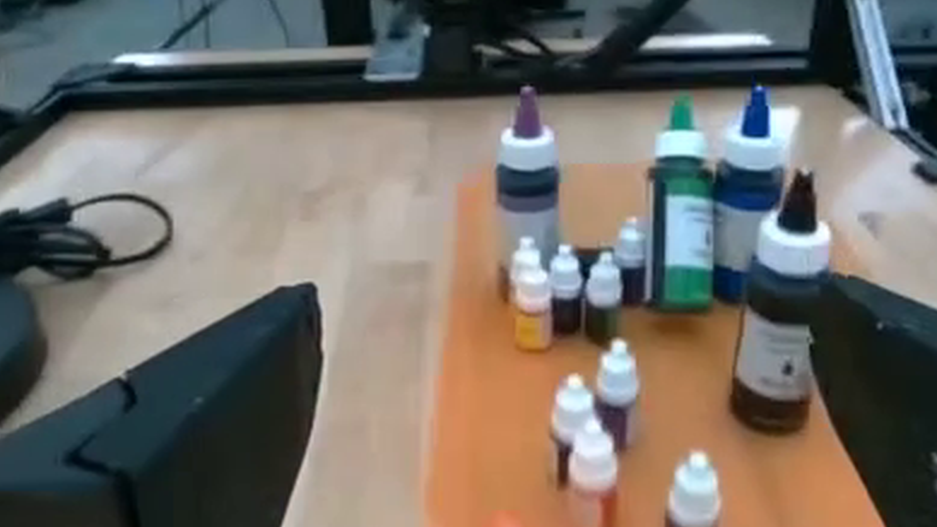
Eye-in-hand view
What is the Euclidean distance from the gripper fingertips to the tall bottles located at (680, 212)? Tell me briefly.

Around 303 mm to the tall bottles located at (680, 212).

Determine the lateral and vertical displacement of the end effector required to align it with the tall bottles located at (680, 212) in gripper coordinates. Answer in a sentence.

In the gripper's frame, pointing the fingers straight at the tall bottles located at (680, 212) calls for a shift of 87 mm to the right and 106 mm down.

